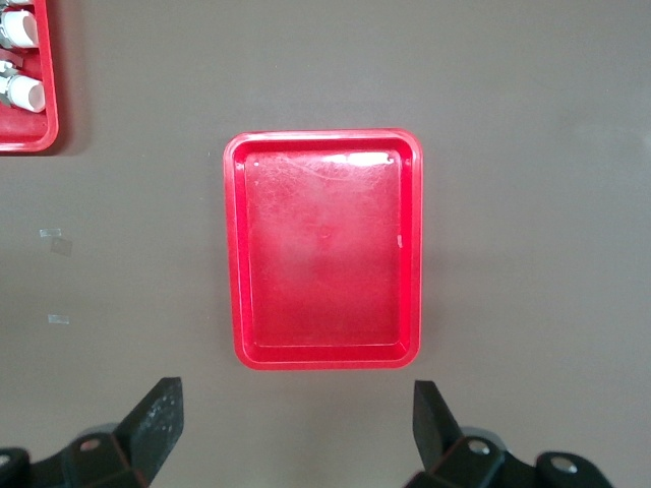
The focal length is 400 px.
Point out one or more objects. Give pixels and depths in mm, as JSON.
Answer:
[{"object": "red tray", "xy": [323, 250], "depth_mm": 571}]

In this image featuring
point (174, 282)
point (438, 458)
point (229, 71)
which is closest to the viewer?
point (438, 458)

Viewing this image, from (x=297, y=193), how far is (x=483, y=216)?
0.268 m

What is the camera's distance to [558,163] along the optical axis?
549mm

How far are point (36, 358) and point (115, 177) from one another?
1.025ft

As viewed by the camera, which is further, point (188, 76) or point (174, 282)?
point (174, 282)

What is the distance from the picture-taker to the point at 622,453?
0.609m

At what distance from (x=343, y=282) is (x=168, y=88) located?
0.367m

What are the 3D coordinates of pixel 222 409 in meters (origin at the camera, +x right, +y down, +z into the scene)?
(-0.165, 0.255, 0.611)

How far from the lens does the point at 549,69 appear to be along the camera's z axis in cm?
53.2

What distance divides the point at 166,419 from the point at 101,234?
52.7 cm

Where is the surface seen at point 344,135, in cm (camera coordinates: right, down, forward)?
(2.2, -14.8, 52.9)

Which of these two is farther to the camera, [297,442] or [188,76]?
[297,442]

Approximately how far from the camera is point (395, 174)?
554mm

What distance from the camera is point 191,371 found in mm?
603

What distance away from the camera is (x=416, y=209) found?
0.544 meters

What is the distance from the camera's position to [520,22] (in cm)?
52.4

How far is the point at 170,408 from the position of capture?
0.455 feet
